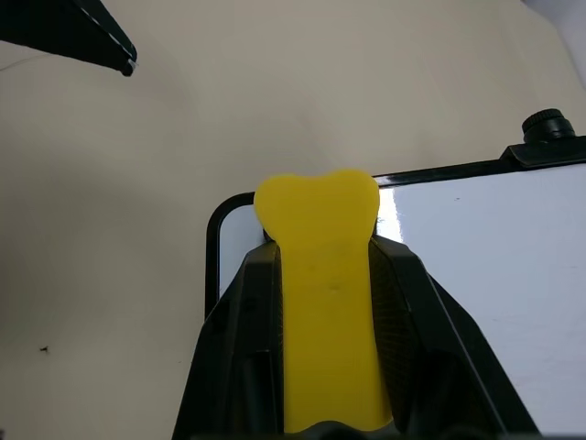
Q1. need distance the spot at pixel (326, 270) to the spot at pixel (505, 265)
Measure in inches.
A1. That's roughly 2.2 inches.

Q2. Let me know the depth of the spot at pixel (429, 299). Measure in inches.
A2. It's 2.6 inches away.

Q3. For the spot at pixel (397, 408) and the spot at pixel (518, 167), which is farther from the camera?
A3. The spot at pixel (518, 167) sits farther back.

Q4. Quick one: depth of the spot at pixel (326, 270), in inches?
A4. The depth is 3.5 inches.

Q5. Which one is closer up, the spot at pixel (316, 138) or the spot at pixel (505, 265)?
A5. The spot at pixel (505, 265) is closer to the camera.

